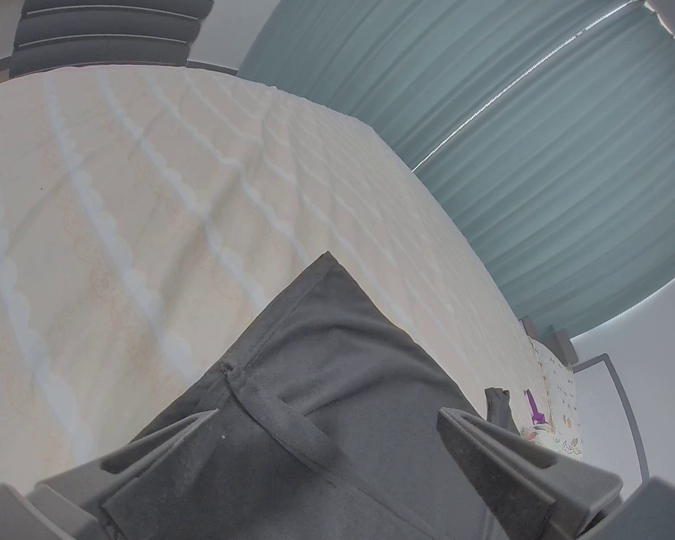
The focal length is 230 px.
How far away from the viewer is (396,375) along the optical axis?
221mm

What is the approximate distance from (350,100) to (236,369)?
1.756m

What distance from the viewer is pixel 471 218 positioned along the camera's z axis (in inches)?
54.29

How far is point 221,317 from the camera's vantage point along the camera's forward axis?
152 mm

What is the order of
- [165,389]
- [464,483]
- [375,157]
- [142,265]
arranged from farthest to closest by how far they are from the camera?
[375,157] → [464,483] → [142,265] → [165,389]

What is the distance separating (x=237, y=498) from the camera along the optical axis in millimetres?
84

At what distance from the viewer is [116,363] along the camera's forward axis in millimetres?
91

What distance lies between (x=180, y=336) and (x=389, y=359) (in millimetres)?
189

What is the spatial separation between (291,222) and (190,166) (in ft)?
0.405

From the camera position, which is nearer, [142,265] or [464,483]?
[142,265]

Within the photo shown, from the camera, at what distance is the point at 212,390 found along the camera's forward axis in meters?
0.113

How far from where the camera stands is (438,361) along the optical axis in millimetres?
303

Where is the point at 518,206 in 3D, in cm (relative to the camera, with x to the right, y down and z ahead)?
(109.8, -41.4, 122.2)

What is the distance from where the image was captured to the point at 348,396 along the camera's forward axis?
6.72 inches

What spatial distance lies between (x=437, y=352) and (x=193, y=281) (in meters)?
0.320

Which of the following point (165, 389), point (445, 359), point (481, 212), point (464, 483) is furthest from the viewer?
point (481, 212)

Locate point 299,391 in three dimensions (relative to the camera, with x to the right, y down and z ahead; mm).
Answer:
(-26, 82, 145)

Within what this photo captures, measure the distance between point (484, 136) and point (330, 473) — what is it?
5.379ft

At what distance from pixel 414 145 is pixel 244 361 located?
1581mm

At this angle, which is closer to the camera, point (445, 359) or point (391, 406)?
point (391, 406)

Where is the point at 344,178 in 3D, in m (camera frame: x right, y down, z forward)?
(0.014, -0.174, 0.437)

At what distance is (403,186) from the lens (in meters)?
0.750

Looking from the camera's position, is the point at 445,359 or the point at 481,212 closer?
the point at 445,359
